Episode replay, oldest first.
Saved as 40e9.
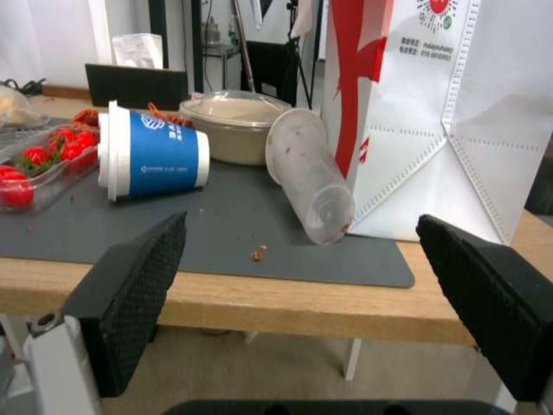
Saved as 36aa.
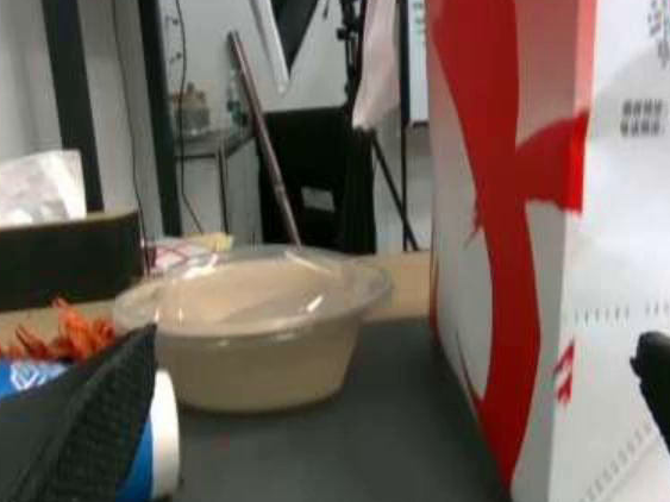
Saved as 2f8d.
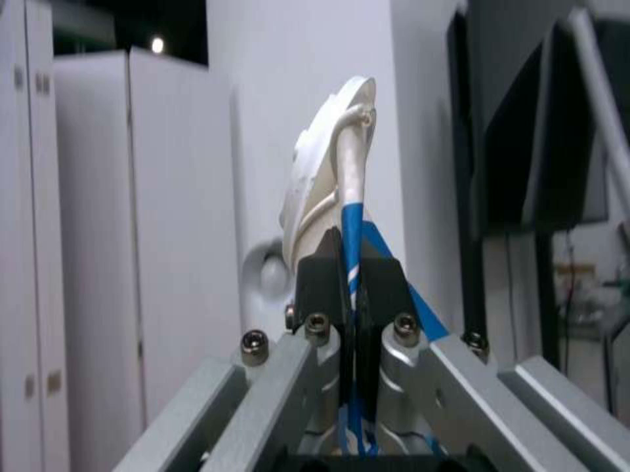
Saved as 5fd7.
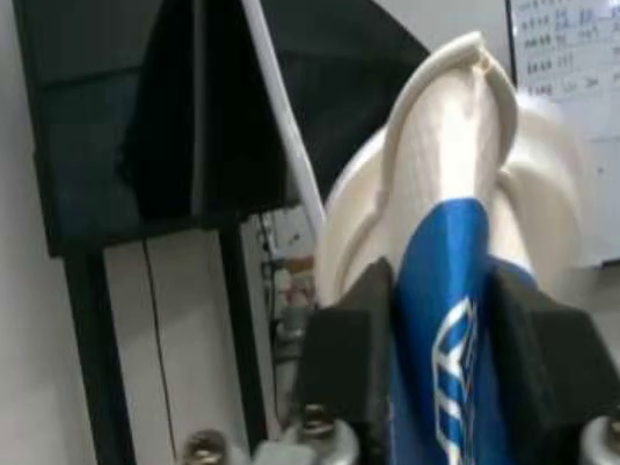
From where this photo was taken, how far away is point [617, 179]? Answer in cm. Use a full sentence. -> Looking through the camera, point [617, 179] is about 213.7 centimetres away.
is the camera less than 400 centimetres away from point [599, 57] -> Yes.
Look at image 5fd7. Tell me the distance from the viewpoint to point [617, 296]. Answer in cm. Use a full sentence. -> The camera depth at point [617, 296] is 241.3 centimetres.
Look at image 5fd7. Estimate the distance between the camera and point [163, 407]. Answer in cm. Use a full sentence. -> The camera depth at point [163, 407] is 116.0 centimetres.
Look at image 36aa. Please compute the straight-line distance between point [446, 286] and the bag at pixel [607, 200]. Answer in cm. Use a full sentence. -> The segment joining point [446, 286] and the bag at pixel [607, 200] has a length of 19.4 centimetres.
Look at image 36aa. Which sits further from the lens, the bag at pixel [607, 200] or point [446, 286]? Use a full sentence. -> Of the two, point [446, 286] and the bag at pixel [607, 200], the farther is point [446, 286].
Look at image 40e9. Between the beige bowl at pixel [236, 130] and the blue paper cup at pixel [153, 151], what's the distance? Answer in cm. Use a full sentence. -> The beige bowl at pixel [236, 130] and the blue paper cup at pixel [153, 151] are 12.6 centimetres apart.
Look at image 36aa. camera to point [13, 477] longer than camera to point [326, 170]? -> No.
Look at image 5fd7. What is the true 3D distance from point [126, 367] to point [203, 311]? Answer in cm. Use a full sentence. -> The segment joining point [126, 367] and point [203, 311] has a length of 30.2 centimetres.
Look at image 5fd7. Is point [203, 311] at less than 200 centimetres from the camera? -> Yes.
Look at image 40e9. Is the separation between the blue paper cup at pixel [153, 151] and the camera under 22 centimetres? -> No.
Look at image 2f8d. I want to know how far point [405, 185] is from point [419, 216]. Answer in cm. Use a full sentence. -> Taking depth into account, point [405, 185] and point [419, 216] are 7.4 centimetres apart.
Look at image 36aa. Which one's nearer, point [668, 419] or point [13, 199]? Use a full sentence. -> Weighing point [668, 419] against point [13, 199] for camera distance, the nearer is point [668, 419].
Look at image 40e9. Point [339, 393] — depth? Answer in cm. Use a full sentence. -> In camera coordinates, point [339, 393] has a depth of 105.8 centimetres.
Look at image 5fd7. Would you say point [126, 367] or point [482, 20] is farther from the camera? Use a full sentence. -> Between point [482, 20] and point [126, 367], the one that lies farther from the camera is point [482, 20].
